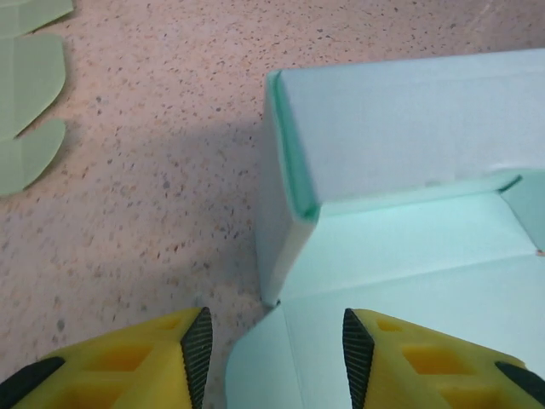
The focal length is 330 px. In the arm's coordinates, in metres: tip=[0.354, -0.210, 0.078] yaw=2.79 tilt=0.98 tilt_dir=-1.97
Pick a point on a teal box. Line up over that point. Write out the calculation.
Teal box: pixel (402, 204)
Spot straight below the gripper: (268, 349)
Gap right in the picture ≈ 0.073 m
Gap up in the picture ≈ 0.076 m
Picture right, in the arm's axes = (cos(yaw), sin(yaw)) = (cos(2.79), sin(2.79)) = (-0.939, 0.344)
Picture up, in the arm's axes = (-sin(yaw), cos(yaw)) = (-0.344, -0.939)
Move = gap right * picture right + gap up * picture up = 0.073 * (-0.939, 0.344) + 0.076 * (-0.344, -0.939) = (-0.095, -0.046) m
New position = tip + move = (0.354, -0.210) + (-0.095, -0.046) = (0.259, -0.256) m
Length of the move = sqrt((-0.095)^2 + (-0.046)^2) = 0.106 m
Lined up already (within 0.02 m)? 0.106 >= 0.02, so no
